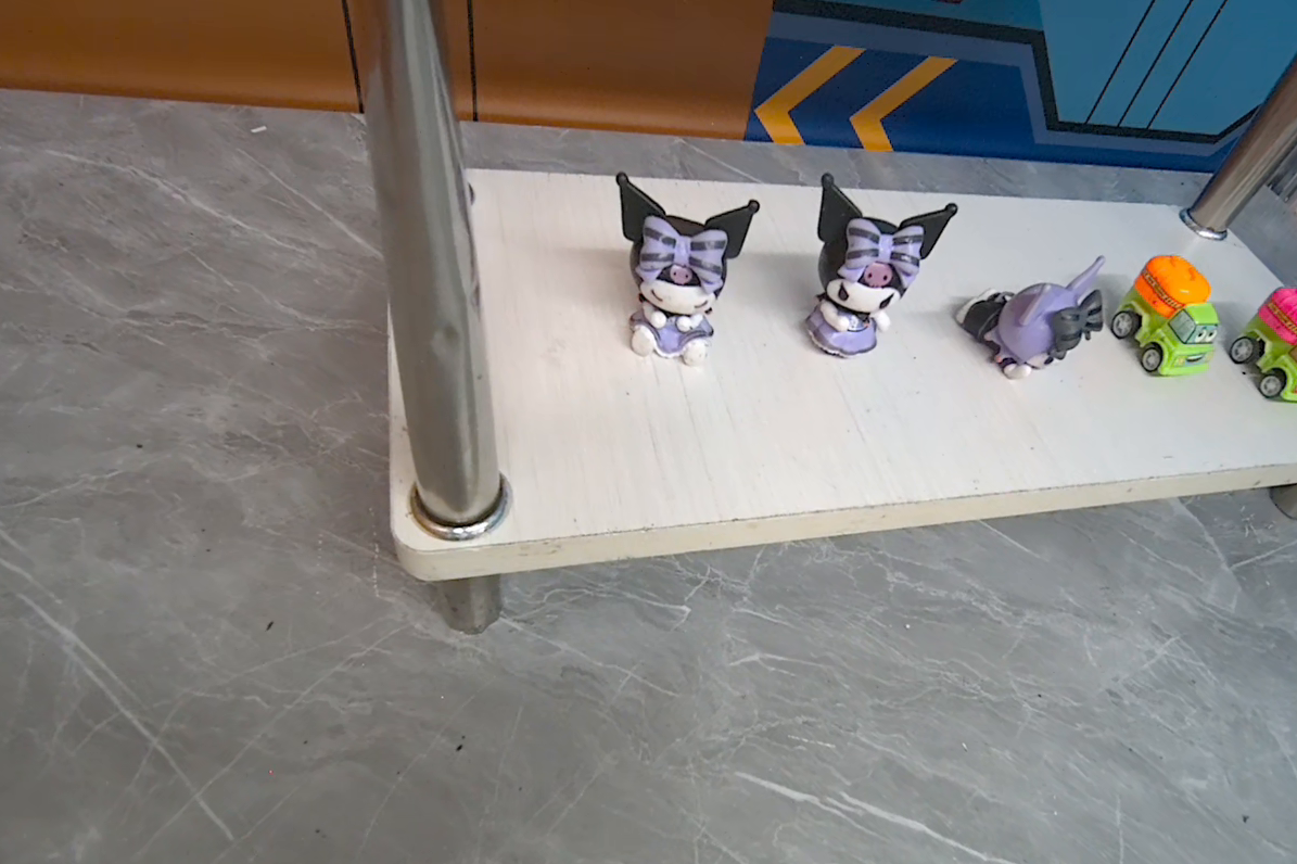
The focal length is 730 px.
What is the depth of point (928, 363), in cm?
32.7
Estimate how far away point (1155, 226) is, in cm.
45.2
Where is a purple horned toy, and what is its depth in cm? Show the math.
Location: (683, 251)
Opposite edges: (655, 354), (682, 218)
Span in pixels = sqrt((682 - 655)**2 + (354 - 218)**2) = 139 px
True span ~ 5.1 cm
Distance = focal length * true span / span in pixels = 730 * 5.1 / 139 = 26.8 cm
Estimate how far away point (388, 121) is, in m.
0.13
